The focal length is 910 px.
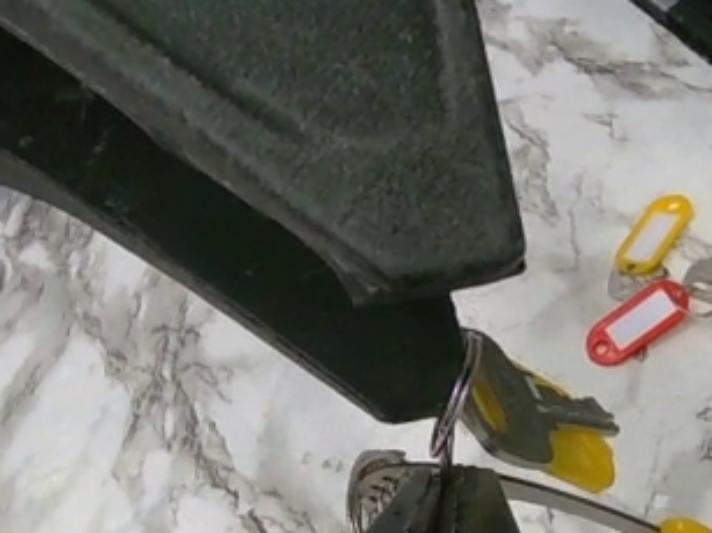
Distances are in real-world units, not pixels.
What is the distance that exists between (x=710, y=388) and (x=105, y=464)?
31.0cm

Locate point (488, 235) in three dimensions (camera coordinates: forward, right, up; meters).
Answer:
(0.072, 0.010, 0.002)

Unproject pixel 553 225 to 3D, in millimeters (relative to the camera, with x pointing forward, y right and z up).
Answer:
(439, 96, 20)

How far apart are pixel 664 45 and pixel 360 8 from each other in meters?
0.444

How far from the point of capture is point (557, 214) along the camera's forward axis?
44.2cm

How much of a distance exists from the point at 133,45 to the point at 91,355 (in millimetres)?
494

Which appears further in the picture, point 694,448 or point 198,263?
point 694,448

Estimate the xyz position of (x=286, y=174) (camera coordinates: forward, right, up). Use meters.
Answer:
(0.073, -0.005, 0.007)

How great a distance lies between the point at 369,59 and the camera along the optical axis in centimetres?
7.6

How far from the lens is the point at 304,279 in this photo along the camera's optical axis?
0.415 feet

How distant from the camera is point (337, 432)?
0.424 meters

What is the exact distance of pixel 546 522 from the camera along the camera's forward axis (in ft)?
1.128

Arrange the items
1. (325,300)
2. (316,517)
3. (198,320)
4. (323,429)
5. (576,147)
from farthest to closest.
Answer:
1. (198,320)
2. (576,147)
3. (323,429)
4. (316,517)
5. (325,300)

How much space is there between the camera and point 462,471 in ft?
0.449

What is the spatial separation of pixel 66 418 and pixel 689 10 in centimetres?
40.6

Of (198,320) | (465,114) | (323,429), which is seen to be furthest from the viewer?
(198,320)

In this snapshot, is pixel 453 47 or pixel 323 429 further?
pixel 323 429

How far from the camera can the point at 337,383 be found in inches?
4.86

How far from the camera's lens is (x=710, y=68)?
1.485ft

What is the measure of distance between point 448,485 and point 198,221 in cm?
5.1

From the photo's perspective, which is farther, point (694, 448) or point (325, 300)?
point (694, 448)

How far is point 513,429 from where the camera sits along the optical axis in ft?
0.472

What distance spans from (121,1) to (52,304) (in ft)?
1.799
